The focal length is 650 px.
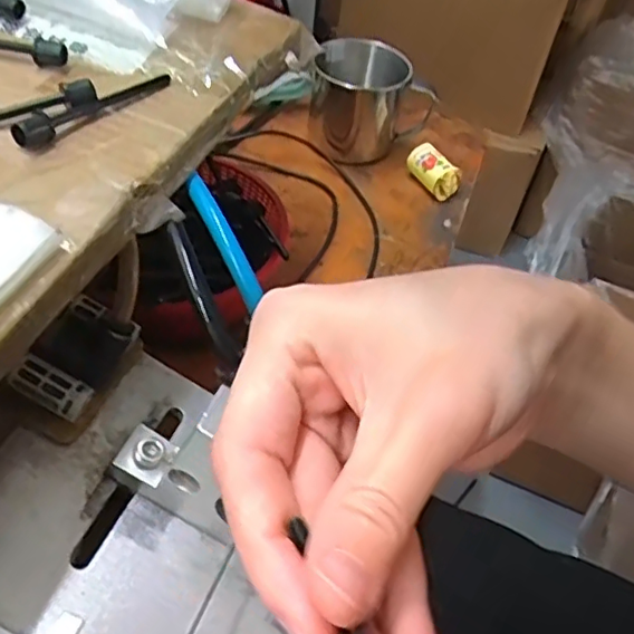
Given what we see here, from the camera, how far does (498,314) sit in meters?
0.163

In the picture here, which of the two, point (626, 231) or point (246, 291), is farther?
point (626, 231)

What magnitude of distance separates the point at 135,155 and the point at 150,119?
0.025m

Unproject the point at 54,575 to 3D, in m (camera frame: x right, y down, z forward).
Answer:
(-0.093, 0.091, 0.230)

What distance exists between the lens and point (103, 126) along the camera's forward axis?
251mm

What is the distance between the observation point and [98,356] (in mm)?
269

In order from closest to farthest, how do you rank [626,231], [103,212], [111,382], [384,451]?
[384,451] → [103,212] → [111,382] → [626,231]

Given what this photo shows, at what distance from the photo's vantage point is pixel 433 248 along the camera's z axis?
17.82 inches

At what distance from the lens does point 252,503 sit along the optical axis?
13.3 centimetres

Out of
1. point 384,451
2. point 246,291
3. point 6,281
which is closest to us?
point 384,451

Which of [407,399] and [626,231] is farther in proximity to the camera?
[626,231]

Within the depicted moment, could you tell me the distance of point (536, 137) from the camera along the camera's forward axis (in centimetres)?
139.1

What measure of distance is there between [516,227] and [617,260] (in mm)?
573

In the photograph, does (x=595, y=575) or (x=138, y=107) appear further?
(x=595, y=575)

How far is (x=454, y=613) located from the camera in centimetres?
46.3

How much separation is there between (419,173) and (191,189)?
0.900ft

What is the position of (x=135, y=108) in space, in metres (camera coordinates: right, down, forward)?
(-0.073, -0.084, 0.262)

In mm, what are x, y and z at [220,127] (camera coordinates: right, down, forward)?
(-41, -81, 278)

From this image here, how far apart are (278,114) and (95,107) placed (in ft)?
1.016

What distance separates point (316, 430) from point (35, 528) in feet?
0.450

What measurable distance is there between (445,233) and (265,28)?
0.660 feet

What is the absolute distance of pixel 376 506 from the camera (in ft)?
0.446

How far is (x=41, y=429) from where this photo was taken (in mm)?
254
